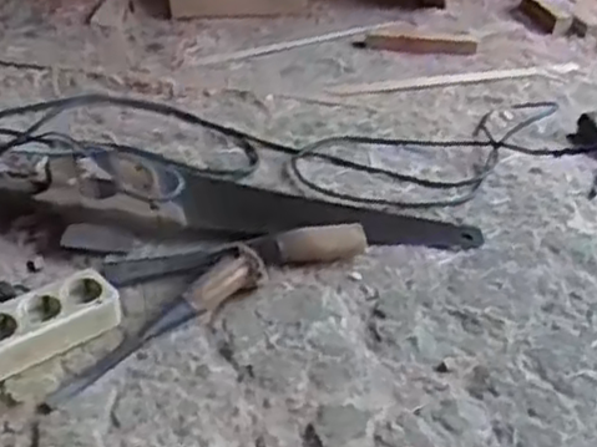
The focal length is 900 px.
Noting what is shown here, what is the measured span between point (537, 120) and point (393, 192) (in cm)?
32.3

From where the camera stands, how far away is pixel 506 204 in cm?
113.2

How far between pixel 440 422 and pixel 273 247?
0.275m

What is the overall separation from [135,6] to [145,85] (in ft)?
0.950

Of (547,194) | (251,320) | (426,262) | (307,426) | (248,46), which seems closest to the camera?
(307,426)

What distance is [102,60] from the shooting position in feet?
4.445

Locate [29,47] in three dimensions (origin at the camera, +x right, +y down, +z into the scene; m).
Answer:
(-0.410, -0.268, 1.365)

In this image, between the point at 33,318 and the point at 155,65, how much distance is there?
0.629 metres

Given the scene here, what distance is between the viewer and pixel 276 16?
5.055ft

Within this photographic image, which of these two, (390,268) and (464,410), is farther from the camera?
(390,268)

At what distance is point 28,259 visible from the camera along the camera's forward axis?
966 millimetres

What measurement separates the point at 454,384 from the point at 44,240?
465 mm

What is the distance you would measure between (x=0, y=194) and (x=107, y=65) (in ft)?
1.254

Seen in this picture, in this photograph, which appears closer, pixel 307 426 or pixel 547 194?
pixel 307 426

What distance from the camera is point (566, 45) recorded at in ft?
5.045

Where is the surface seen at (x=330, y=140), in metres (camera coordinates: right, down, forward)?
(0.044, -0.115, 1.228)

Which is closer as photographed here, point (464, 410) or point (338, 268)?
point (464, 410)

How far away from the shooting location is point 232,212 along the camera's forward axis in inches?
41.21

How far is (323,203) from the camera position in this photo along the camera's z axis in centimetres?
111.0

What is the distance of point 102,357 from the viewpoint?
849 millimetres

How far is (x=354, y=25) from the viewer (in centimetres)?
158.8

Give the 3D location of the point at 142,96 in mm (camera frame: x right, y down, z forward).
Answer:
(-223, -182, 1286)

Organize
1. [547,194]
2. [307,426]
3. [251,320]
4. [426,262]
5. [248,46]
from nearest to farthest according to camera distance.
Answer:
[307,426] < [251,320] < [426,262] < [547,194] < [248,46]
